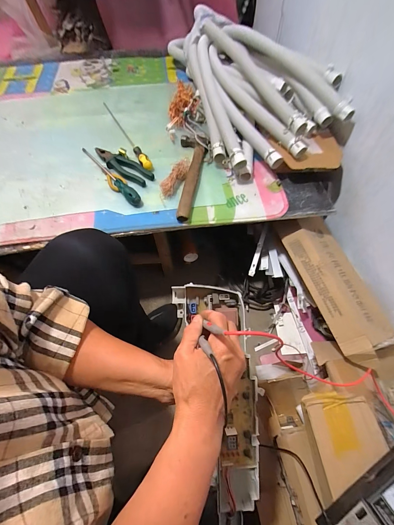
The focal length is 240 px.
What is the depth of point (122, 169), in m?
0.628
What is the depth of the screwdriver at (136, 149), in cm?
71.0
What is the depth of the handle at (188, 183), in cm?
62.2
